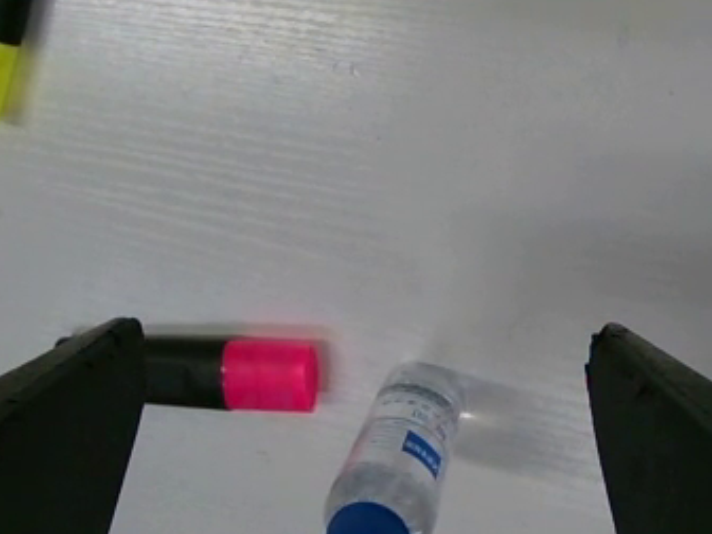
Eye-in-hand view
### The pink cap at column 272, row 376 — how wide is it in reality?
around 35 millimeters

